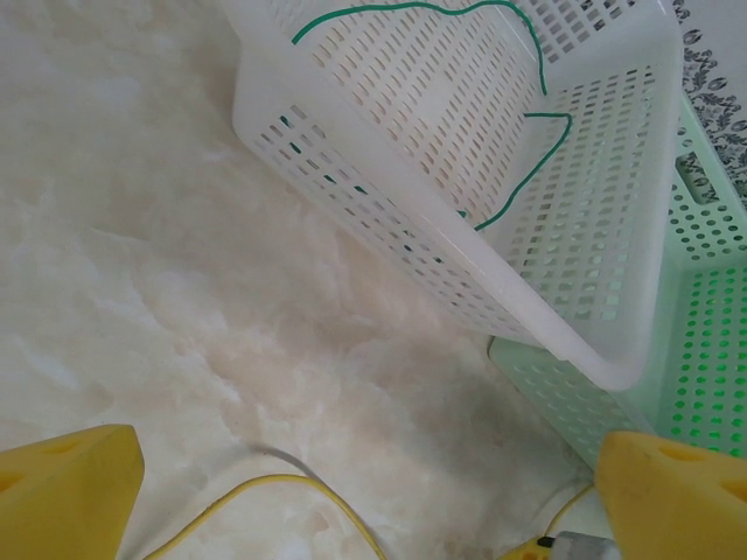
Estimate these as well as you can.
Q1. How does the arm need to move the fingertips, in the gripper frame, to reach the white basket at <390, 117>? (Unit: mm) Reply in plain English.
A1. Should be 13 millimetres to the right, 38 millimetres up and 247 millimetres forward.

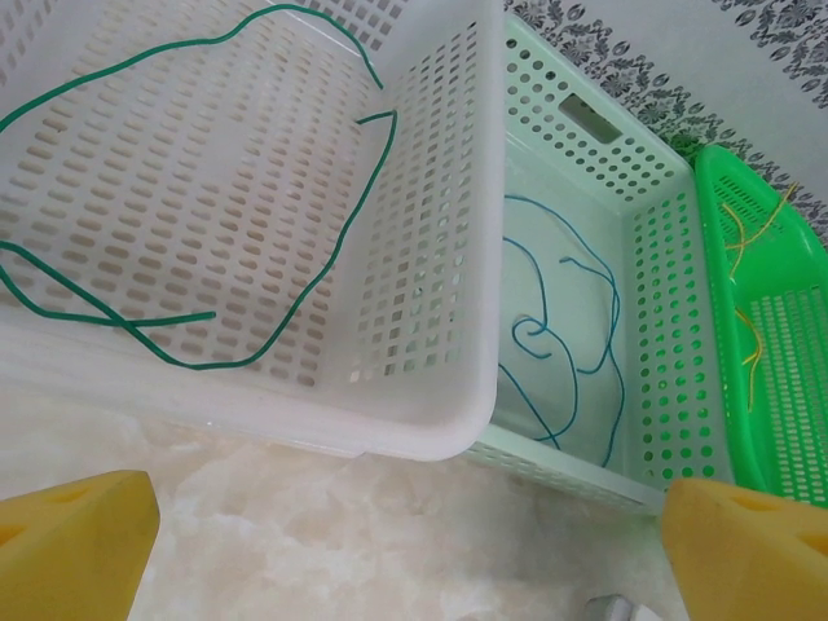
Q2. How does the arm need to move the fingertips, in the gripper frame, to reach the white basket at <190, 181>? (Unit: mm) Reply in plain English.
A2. Should be 124 millimetres to the left, 14 millimetres up and 222 millimetres forward.

